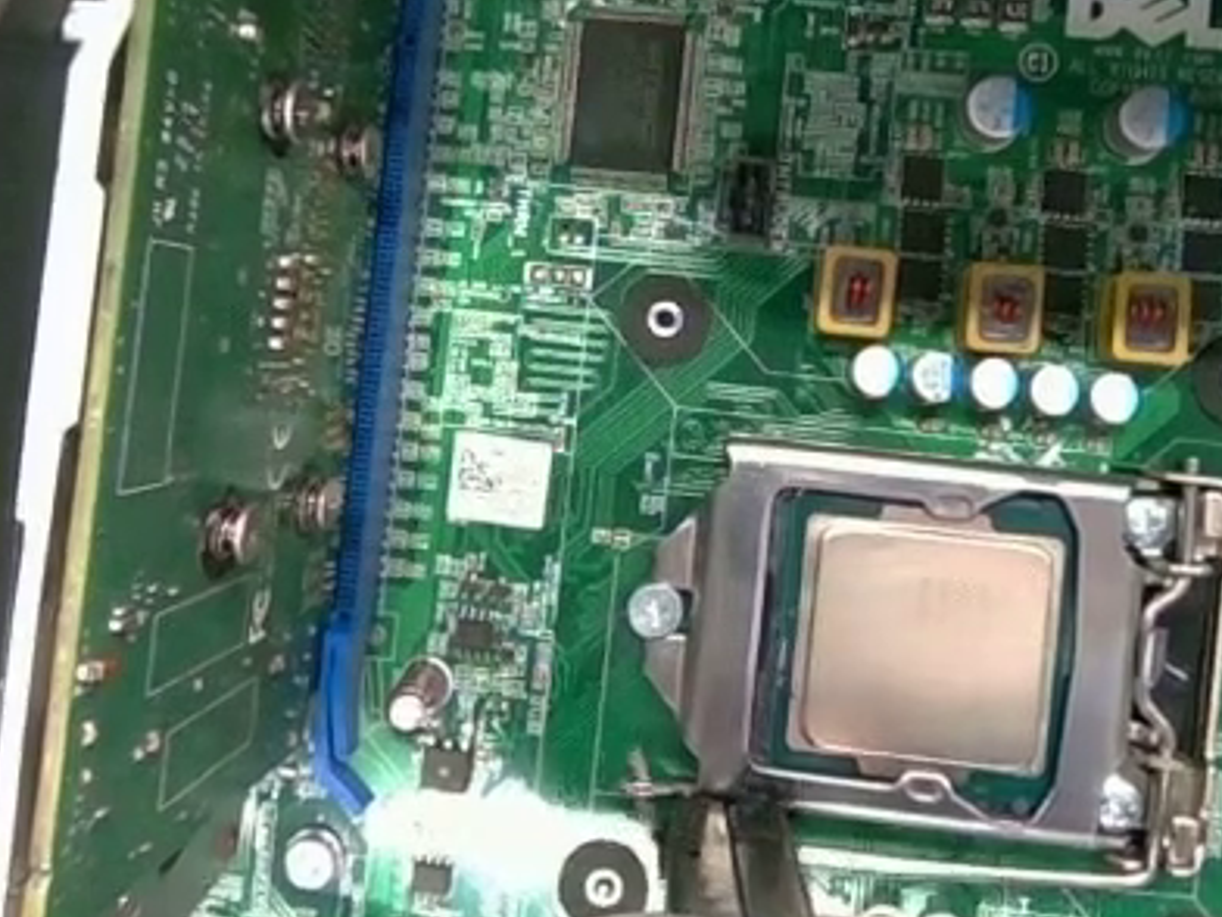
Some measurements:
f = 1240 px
If a crop mistakenly cut the cpu out of the photo, which half was kept, left or right?
Answer:
left
Is it false that the cpu sits left of the photo's centre?
Answer:
yes
